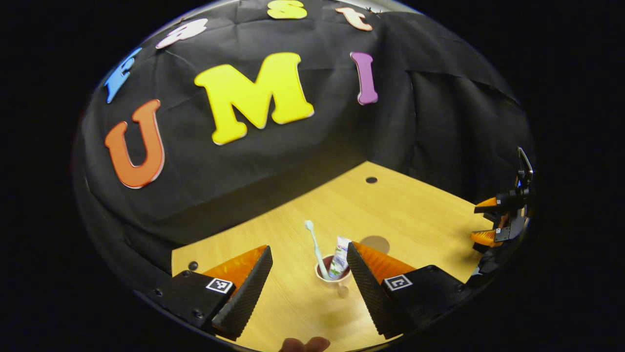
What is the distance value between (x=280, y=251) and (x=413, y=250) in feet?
1.164

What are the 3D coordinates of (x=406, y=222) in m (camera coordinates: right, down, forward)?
(0.294, 0.150, 0.402)

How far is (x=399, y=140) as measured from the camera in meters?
0.701

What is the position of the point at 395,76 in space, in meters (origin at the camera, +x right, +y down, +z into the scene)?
(0.397, -0.554, 0.499)

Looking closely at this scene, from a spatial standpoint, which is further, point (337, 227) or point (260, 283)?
point (337, 227)

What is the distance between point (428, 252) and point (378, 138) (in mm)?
586

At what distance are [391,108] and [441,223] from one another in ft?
1.942

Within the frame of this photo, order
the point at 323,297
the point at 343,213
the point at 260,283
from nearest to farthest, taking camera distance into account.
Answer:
the point at 260,283 → the point at 323,297 → the point at 343,213

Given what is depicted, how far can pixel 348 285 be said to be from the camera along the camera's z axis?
0.257m

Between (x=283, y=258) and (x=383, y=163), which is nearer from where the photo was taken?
(x=283, y=258)

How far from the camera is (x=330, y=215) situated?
48.5 cm

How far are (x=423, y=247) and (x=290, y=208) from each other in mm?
461

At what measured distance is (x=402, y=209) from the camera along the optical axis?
45.5cm

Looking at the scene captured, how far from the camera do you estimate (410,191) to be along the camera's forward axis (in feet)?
1.770

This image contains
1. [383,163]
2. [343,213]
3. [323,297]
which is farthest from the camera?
[383,163]

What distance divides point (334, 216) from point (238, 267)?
415 millimetres

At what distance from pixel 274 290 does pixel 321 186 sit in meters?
0.483

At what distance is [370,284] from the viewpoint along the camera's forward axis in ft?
0.235

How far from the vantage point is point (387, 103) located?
1.907 ft

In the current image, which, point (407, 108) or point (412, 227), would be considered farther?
point (407, 108)

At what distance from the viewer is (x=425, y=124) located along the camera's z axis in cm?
65.0

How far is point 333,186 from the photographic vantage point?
64.4cm

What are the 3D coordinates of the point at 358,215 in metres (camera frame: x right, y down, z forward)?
(0.148, 0.130, 0.466)
